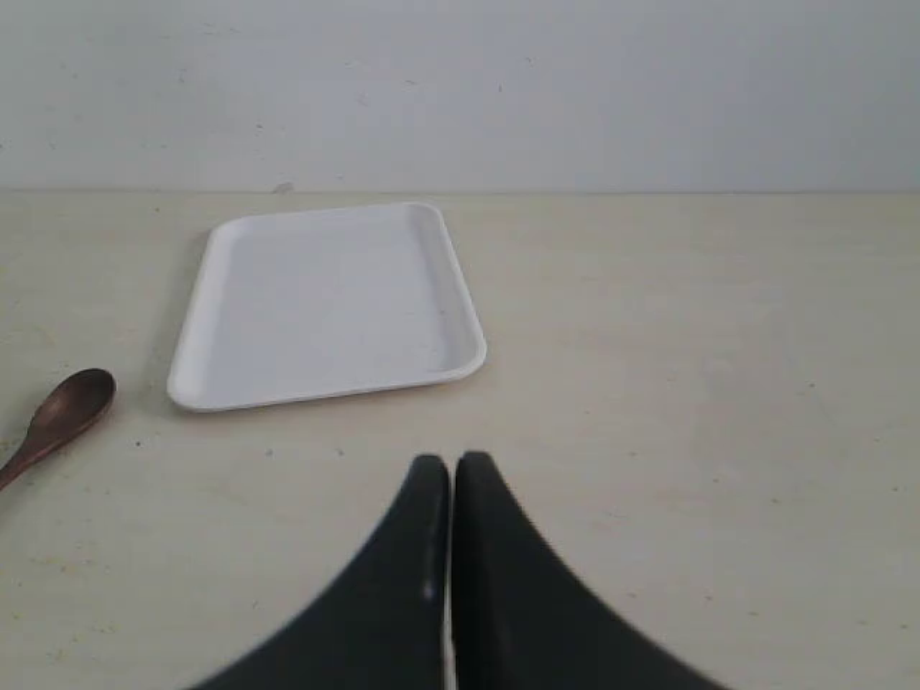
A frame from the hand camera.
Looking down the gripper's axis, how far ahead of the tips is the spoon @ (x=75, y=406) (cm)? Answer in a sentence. The approach-axis offset between the TCP and the spoon @ (x=75, y=406) is 27.1cm.
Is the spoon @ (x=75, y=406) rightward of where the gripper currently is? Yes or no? no
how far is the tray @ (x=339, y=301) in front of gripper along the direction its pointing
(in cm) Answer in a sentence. Along the gripper's pointing direction, the tray @ (x=339, y=301) lies ahead of the fingertips by 39.2cm.
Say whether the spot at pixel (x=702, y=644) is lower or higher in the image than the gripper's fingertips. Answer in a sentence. The spot at pixel (x=702, y=644) is lower in the image.
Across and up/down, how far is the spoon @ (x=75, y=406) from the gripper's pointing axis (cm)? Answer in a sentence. The alignment correction needed for the spoon @ (x=75, y=406) in the tool frame is 21.8cm to the left and 12.2cm down.
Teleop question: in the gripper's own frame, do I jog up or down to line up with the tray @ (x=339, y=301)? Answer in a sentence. For pointing at the tray @ (x=339, y=301), the required vertical shift in gripper coordinates is down.
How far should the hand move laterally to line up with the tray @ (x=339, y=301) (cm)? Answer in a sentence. Compared with the fingertips, the tray @ (x=339, y=301) sits off to the side by 8.1cm to the left.
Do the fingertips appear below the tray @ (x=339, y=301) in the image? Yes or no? Yes.
